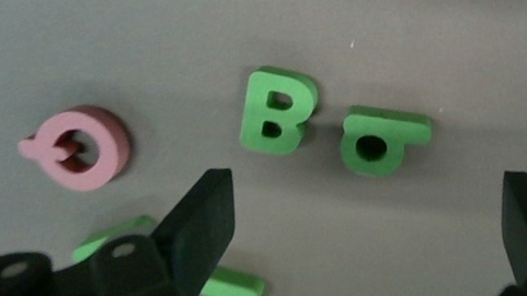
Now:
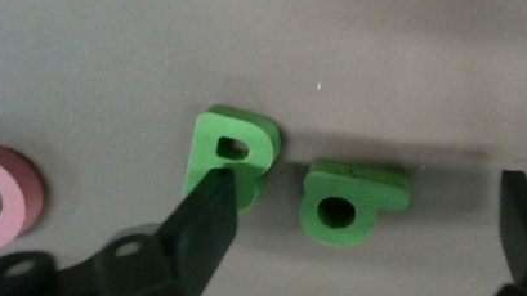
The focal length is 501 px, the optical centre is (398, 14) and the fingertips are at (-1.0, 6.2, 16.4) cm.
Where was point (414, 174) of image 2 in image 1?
[435, 114]
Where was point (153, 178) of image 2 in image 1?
[217, 128]
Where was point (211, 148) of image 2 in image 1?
[262, 101]
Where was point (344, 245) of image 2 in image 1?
[379, 175]
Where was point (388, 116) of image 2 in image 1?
[411, 67]
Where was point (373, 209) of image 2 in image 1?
[401, 144]
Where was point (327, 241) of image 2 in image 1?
[365, 172]
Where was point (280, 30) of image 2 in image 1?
out of view
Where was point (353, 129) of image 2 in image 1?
[382, 78]
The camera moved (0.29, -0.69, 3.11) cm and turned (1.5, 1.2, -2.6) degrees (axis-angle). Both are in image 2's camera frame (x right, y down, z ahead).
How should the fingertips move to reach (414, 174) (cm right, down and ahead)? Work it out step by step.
Same point in image 1: (435, 114)
Lens distortion: small
Corrected for the turn = (435, 114) rotated by (-1.5, -1.2, 2.6) degrees = (420, 129)
Parallax in y = 129 − 174 = -45 px
Pixels from centre = 129 − 14 = 115 px
Depth = (focal length × move down − pixels from centre × move ahead) ÷ parallax = (501 × (-0.69) − 115 × 3.11) ÷ (-45) = (-345.69 − 357.65) ÷ (-45) = -703.34 ÷ (-45) = 15.6 cm
Right of the camera = (x − centre x) × depth ÷ focal length = (414 − 398) × 15.6 ÷ 501 = 0.5 cm
Down from the camera = (y − centre y) × depth ÷ focal length = (174 − 14) × 15.6 ÷ 501 = 5.0 cm
From the fingertips = (right, down, depth) − fingertips = (0.5, 5.0, 15.6) − (-1.0, 6.2, 16.4) = (1.5, -1.2, -0.8) cm
Would the fingertips close on that exact spot? maybe
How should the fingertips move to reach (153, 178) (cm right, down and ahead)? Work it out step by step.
Same point in image 1: (217, 128)
Lens distortion: small
Corrected for the turn = (217, 128) rotated by (-1.5, -1.2, 2.6) degrees = (199, 134)
Parallax in x = 199 − 153 = 46 px
Pixels from centre = 199 − 398 = -199 px
Depth = (focal length × move right − pixels from centre × move ahead) ÷ parallax = (501 × 0.29 − (-199) × 3.11) ÷ 46 = (145.29 − (-618.89)) ÷ 46 = 764.18 ÷ 46 = 16.6 cm
Right of the camera = (x − centre x) × depth ÷ focal length = (153 − 398) × 16.6 ÷ 501 = -8.1 cm
Down from the camera = (y − centre y) × depth ÷ focal length = (178 − 14) × 16.6 ÷ 501 = 5.4 cm
From the fingertips = (right, down, depth) − fingertips = (-8.1, 5.4, 16.6) − (-1.0, 6.2, 16.4) = (-7.1, -0.8, 0.2) cm
Would the fingertips close on that exact spot? no
